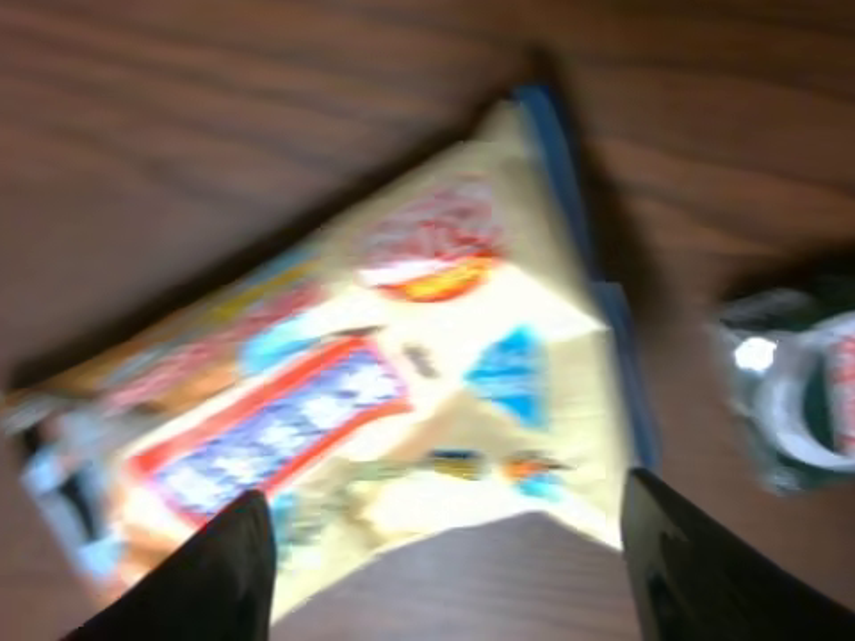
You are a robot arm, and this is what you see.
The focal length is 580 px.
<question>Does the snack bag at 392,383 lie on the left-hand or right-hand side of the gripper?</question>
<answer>left</answer>
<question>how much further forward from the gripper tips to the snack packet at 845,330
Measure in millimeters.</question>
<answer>approx. 81 mm</answer>
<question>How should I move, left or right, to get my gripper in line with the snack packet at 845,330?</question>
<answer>right</answer>
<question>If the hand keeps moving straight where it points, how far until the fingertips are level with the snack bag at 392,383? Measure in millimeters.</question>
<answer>approx. 75 mm</answer>
